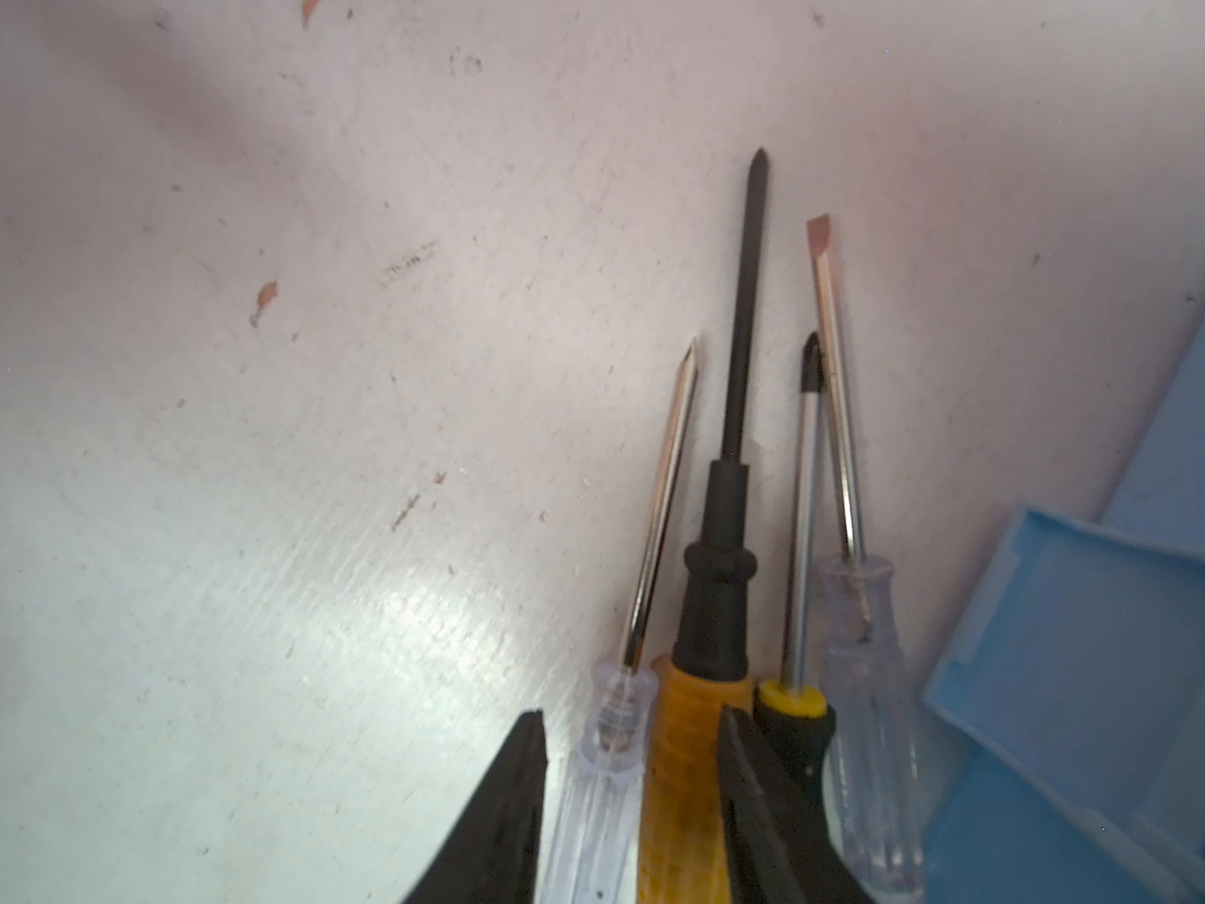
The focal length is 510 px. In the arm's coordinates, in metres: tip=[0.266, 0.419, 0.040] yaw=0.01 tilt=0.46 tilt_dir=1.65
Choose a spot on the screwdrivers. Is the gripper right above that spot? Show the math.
Screwdrivers: pixel (718, 563)
Where the gripper would land: (623, 687)
Offset right in the image: about 0.020 m
Offset up in the image: about 0.028 m
Image right, in the arm's axes = (cos(yaw), sin(yaw)) = (cos(0.01), sin(0.01)) = (1.000, 0.010)
Image up, in the arm's axes = (-sin(yaw), cos(yaw)) = (-0.010, 1.000)
Move = offset right * image right + offset up * image up = 0.020 * (1.000, 0.010) + 0.028 * (-0.010, 1.000) = (0.020, 0.028) m
Goal = tip + move = (0.266, 0.419) + (0.020, 0.028) = (0.286, 0.447) m
Distance to move = sqrt(0.020^2 + 0.028^2) = 0.034 m
Lined up (within 0.02 m)? 0.034 >= 0.02, so no
